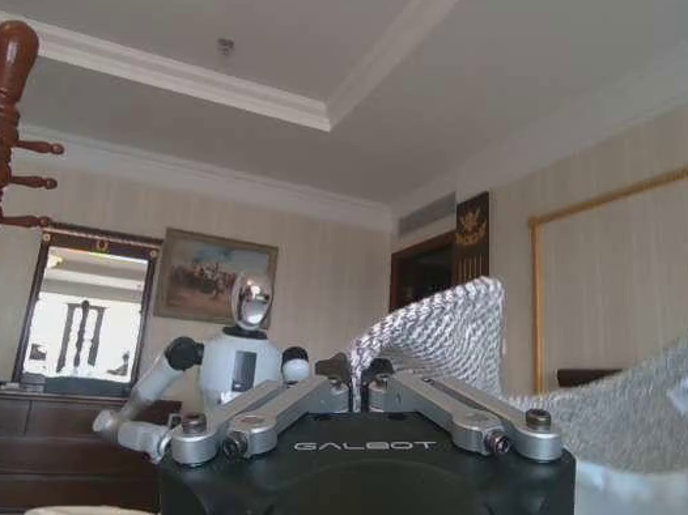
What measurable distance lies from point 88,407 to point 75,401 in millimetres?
74

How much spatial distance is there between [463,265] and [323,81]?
1436mm

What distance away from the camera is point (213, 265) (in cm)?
362.9

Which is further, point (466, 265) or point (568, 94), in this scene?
point (466, 265)

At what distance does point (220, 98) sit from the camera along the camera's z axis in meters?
2.81

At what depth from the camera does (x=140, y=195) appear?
350.8 centimetres

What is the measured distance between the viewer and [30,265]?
3.10m

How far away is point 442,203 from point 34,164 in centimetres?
276.2

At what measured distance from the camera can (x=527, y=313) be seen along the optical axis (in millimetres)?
2776

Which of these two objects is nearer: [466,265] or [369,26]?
[369,26]

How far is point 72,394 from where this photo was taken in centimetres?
296.2

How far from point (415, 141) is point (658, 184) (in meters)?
1.37

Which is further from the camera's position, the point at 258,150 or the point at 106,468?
the point at 258,150

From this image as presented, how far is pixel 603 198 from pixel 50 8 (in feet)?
8.97

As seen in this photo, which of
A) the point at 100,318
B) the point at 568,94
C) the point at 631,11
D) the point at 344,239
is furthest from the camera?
the point at 344,239

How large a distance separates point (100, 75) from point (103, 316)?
4.912ft

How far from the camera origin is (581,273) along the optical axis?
250.0 centimetres

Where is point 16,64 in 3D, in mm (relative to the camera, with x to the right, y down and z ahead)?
(-739, -436, 1115)

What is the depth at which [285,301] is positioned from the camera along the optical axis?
12.563 feet

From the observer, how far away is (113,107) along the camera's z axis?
2947mm

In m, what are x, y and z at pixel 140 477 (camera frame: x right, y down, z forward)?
(-1.117, 1.211, 2.783)

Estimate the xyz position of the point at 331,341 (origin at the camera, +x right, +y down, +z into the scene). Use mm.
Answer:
(-96, 640, 3927)

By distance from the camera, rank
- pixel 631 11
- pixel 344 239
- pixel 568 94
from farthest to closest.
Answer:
pixel 344 239, pixel 568 94, pixel 631 11
